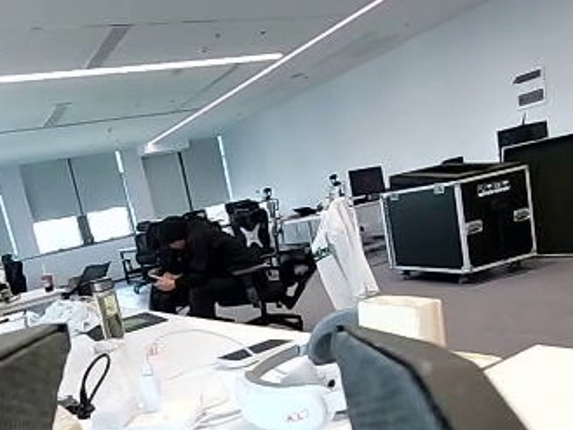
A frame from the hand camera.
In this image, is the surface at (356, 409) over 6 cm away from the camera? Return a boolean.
true
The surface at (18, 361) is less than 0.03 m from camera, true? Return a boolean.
false
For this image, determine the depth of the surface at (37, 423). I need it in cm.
7.7 cm
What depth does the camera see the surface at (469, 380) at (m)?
0.071 m
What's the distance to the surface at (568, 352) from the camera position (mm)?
752 mm
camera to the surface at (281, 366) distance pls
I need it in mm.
757 mm
